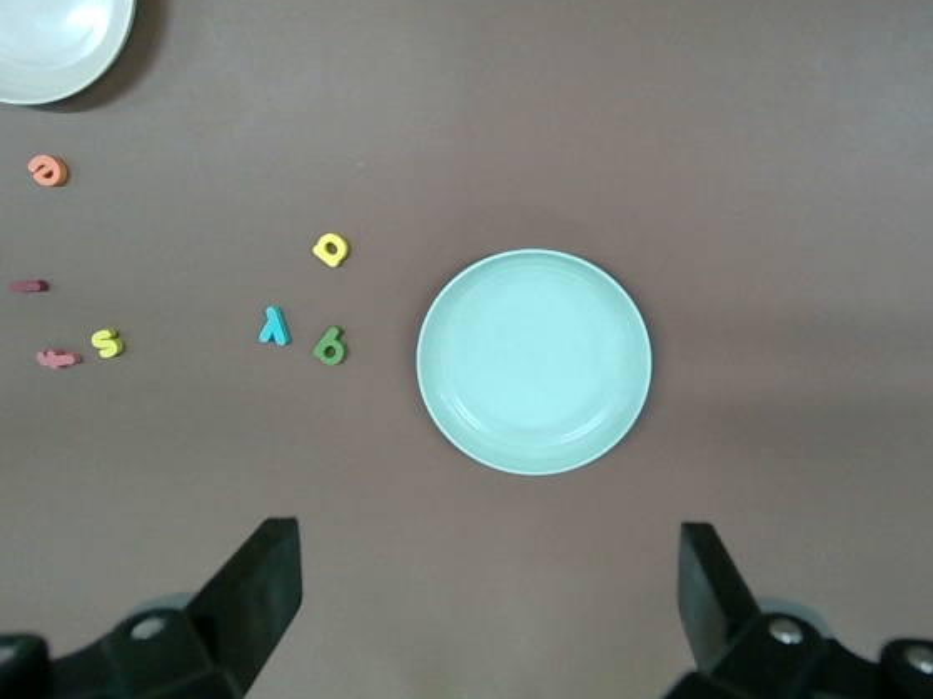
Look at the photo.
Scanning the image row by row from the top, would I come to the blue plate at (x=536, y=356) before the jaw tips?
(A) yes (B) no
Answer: A
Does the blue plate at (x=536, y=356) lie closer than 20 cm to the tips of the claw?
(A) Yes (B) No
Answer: B
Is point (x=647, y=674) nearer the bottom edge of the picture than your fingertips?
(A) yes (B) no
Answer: A
